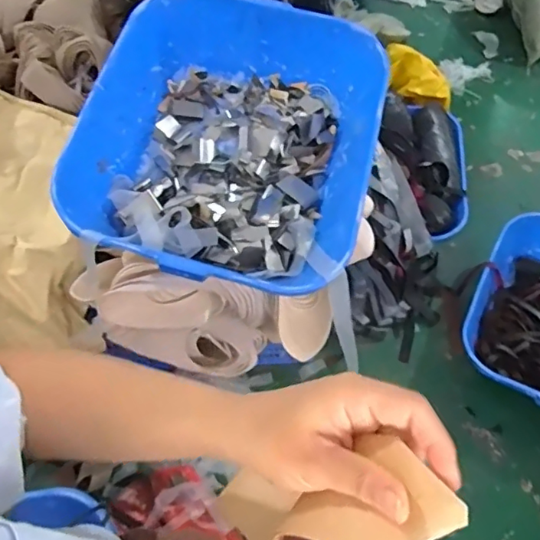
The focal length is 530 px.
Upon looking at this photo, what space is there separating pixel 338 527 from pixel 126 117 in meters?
0.885

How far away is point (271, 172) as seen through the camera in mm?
1040

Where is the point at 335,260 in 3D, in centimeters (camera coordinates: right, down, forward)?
(10.6, -1.6, 87.0)

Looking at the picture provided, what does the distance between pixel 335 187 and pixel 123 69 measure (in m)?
0.458

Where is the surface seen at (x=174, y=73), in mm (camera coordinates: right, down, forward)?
(-198, -405, 1091)

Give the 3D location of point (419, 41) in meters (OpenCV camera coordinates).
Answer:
(0.647, -0.988, 2.272)

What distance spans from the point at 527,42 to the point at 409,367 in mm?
1462

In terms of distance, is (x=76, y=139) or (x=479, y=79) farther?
(x=479, y=79)

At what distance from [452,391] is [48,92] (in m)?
1.305

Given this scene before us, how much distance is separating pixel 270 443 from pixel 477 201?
1.670m

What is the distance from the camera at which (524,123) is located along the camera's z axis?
196.0 cm

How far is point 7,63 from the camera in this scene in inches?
51.49

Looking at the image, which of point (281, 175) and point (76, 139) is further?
point (281, 175)

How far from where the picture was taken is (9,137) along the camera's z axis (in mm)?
1106

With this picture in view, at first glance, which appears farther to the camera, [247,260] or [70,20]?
[70,20]

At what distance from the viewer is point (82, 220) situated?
93.8 centimetres

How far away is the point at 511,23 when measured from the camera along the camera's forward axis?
2227mm

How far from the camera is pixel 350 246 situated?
0.863 metres

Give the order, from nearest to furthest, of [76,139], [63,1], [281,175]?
[76,139]
[281,175]
[63,1]

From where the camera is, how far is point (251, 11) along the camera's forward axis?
1018 mm

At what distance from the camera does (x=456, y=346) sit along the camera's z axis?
151.9cm

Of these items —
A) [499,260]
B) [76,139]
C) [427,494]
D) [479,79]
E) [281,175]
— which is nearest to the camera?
[427,494]

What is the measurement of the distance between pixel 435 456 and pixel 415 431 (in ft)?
0.048
